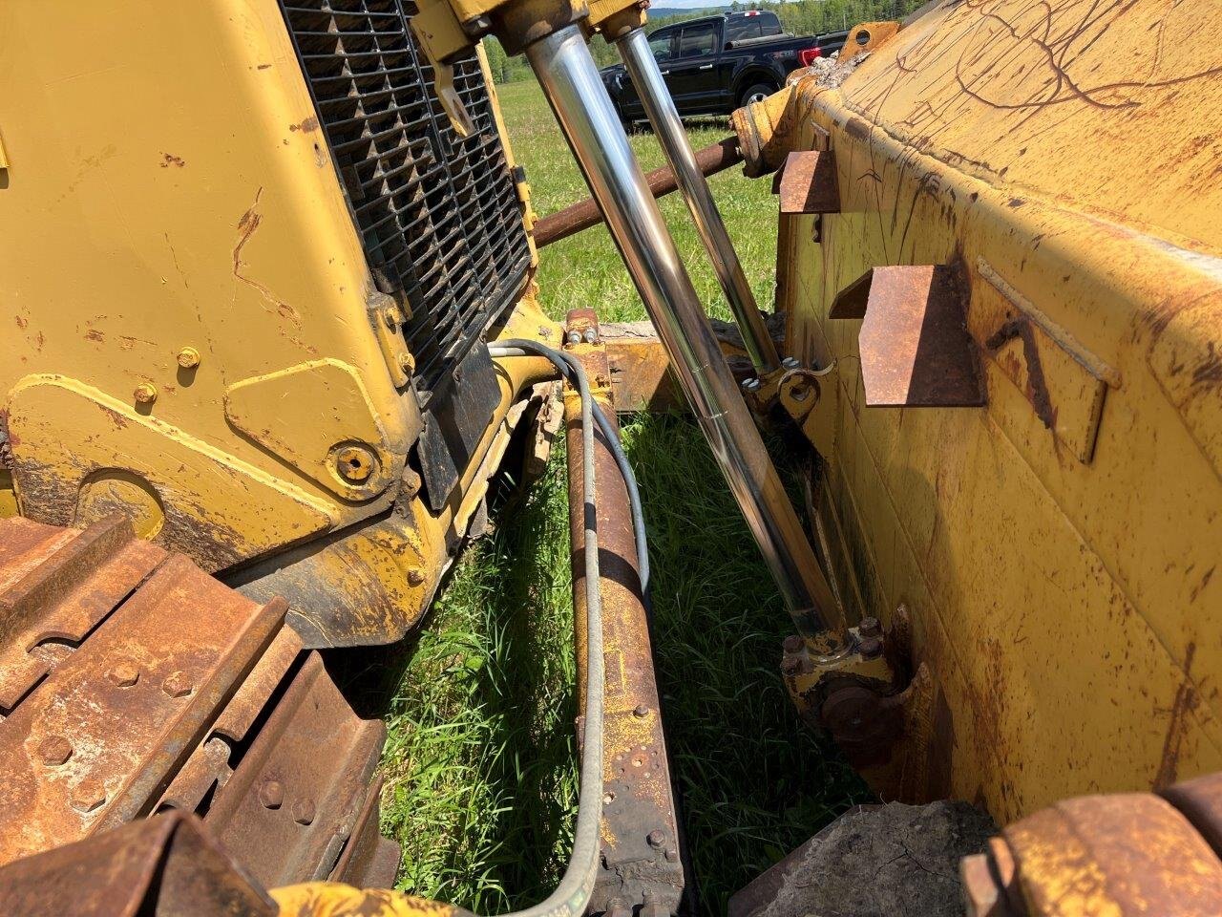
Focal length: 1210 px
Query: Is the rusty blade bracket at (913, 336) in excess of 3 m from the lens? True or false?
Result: False.
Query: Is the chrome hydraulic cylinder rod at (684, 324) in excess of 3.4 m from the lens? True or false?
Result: False.
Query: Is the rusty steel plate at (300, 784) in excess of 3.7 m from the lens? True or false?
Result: False.
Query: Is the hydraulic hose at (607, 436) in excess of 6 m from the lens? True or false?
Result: False.
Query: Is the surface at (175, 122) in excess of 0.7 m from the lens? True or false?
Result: True.
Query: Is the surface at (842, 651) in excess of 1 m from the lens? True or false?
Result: True.
